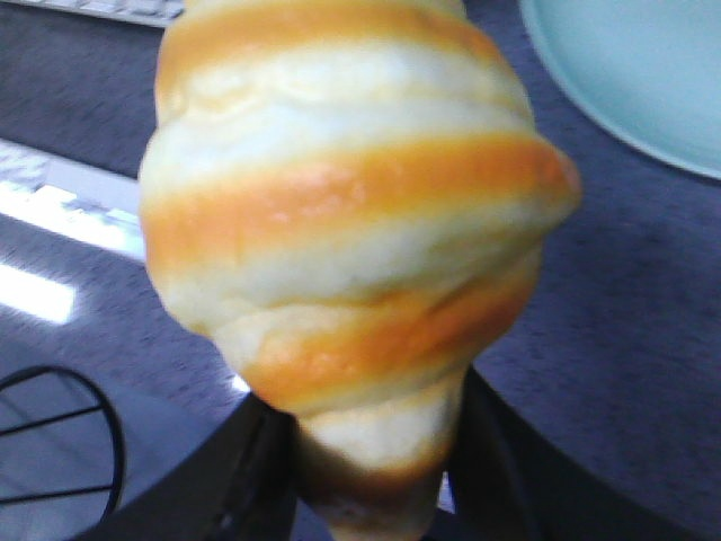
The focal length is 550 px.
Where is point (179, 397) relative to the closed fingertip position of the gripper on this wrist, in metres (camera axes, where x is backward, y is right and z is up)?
(-0.168, -0.096, -0.039)

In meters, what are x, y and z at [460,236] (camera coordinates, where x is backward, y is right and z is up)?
(-0.078, 0.013, 0.003)

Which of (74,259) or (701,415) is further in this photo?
(74,259)

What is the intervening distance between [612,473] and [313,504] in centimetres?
17.1

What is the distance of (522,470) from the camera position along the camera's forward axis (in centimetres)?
7.6

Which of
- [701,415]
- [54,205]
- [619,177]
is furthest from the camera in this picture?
[54,205]

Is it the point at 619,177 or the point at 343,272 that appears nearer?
the point at 343,272

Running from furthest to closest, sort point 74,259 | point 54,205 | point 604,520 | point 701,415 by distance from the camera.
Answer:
1. point 74,259
2. point 54,205
3. point 701,415
4. point 604,520

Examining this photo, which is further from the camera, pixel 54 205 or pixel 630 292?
pixel 54 205

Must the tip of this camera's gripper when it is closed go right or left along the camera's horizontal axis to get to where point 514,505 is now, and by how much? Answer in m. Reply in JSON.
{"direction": "right", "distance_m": 0.018}

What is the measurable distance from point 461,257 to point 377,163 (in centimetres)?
1.9

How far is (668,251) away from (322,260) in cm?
21.0

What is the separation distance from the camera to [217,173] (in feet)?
0.254

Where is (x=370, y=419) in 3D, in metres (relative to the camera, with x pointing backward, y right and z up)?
(-0.089, 0.001, -0.026)

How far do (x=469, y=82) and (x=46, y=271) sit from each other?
315mm

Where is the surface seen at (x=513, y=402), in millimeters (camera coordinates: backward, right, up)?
(-242, 65, -63)

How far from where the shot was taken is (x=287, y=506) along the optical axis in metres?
0.105

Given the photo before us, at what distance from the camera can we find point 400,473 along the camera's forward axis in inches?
3.64

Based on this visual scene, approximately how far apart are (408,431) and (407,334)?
0.019 meters

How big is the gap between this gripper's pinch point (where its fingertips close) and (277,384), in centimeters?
3.9

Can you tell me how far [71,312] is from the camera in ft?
1.031

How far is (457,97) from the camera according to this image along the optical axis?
8.1cm

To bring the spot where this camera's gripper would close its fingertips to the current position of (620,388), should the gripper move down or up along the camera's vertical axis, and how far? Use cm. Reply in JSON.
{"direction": "down", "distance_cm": 2.2}

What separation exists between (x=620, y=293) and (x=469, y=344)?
0.575ft

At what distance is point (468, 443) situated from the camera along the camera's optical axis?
0.094 meters

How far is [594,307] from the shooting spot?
0.240 meters

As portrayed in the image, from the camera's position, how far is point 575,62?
25.0 centimetres
